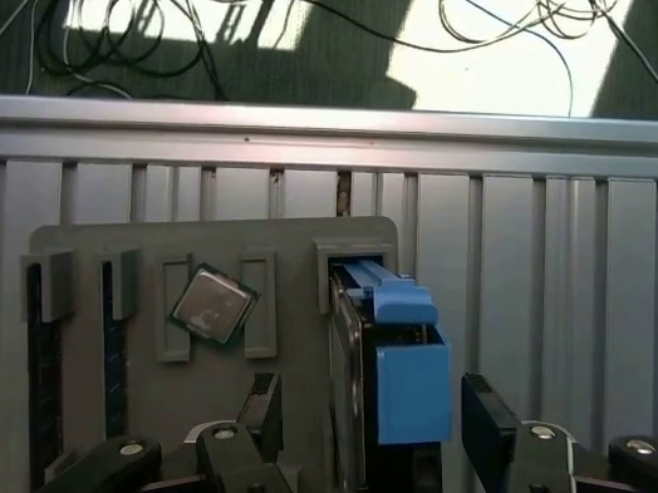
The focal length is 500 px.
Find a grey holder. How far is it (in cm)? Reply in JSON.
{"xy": [309, 236], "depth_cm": 28.5}
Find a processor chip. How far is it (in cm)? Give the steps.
Position in the image: (210, 302)
Edges: (197, 336), (230, 277)
Apparent span = √((230 - 197)² + (336 - 277)²) = 68 px
Actual span ≈ 3.7 cm
Distance = focal length · actual span / apparent span = 500 · 3.7 / 68 = 27.2 cm
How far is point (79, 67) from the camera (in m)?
1.12
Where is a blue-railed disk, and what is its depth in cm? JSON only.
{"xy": [396, 306], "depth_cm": 13.4}
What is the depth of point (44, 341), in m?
0.26
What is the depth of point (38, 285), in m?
0.25
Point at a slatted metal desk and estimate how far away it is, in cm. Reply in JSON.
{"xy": [597, 269], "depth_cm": 30.6}
